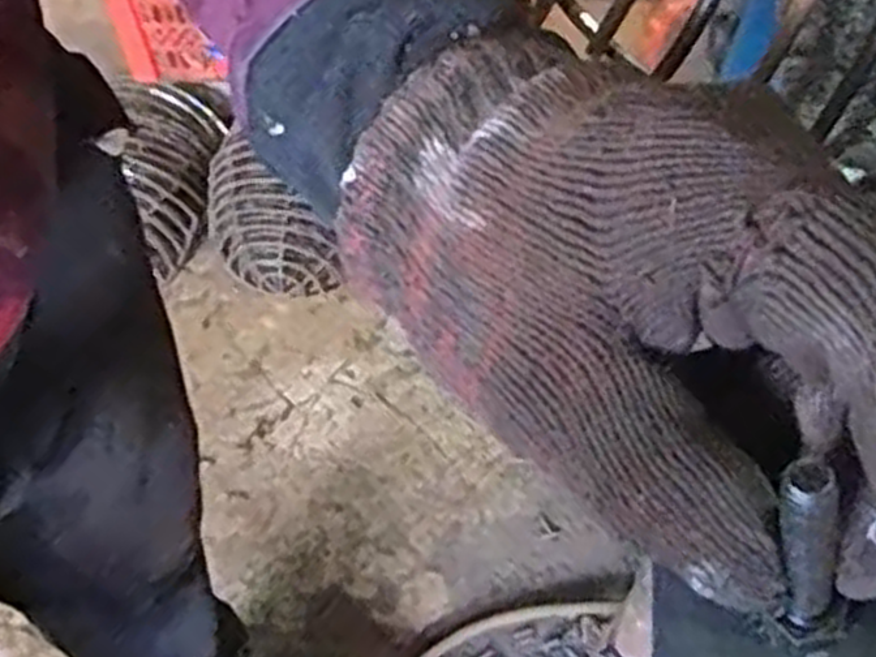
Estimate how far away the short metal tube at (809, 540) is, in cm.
19.0
